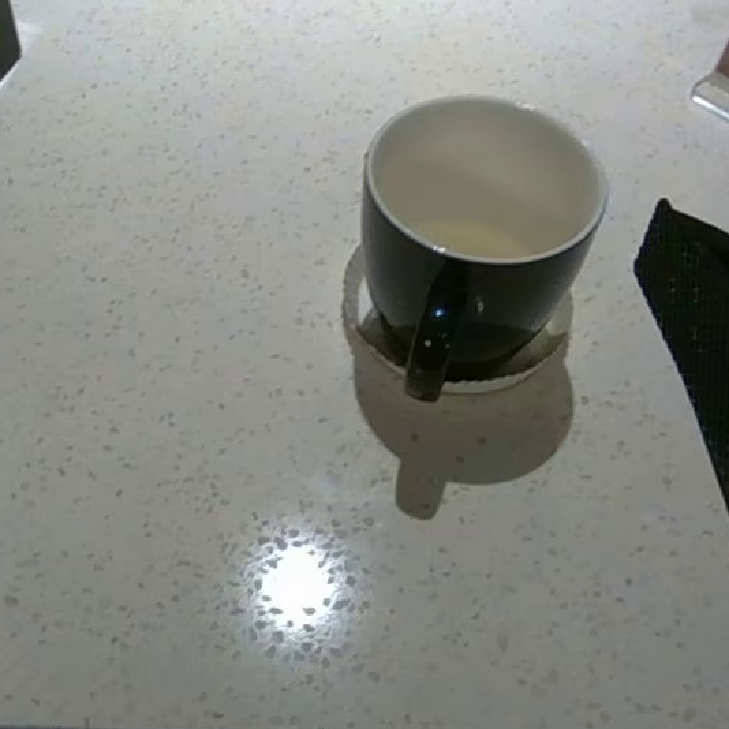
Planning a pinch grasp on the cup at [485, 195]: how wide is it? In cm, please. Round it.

The cup at [485, 195] has a width of 10 centimetres.

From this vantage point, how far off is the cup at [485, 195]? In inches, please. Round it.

The distance between the lens and the cup at [485, 195] is 14 inches.

